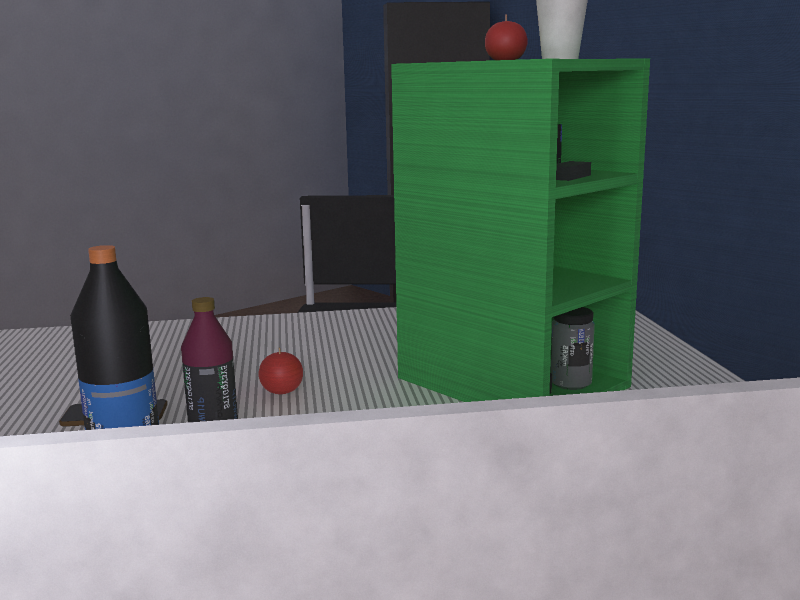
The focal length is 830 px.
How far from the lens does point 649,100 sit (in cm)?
333.8

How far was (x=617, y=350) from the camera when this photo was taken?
1342 millimetres

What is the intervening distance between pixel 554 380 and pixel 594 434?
69.9cm

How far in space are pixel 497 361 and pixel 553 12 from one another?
0.514 metres

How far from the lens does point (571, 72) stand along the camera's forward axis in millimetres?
1304

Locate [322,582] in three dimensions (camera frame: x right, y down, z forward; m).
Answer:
(-0.058, 0.213, 0.622)

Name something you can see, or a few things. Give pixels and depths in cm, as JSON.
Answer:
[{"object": "block", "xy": [572, 170], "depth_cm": 118.7}, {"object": "jar", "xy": [572, 349], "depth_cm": 128.2}]

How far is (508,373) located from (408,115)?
42.3cm

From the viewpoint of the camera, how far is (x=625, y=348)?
4.364ft

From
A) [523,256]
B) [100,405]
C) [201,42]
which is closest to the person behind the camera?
[100,405]

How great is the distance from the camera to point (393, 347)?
1.575m

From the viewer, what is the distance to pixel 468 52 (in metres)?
3.850

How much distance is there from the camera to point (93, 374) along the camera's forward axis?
0.973 metres

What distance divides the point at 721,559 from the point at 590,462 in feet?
0.492

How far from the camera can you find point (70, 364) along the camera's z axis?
1516 millimetres

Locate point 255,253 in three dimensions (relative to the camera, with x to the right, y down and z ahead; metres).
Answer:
(-0.811, -0.261, 4.636)

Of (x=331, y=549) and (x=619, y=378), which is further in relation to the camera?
(x=619, y=378)
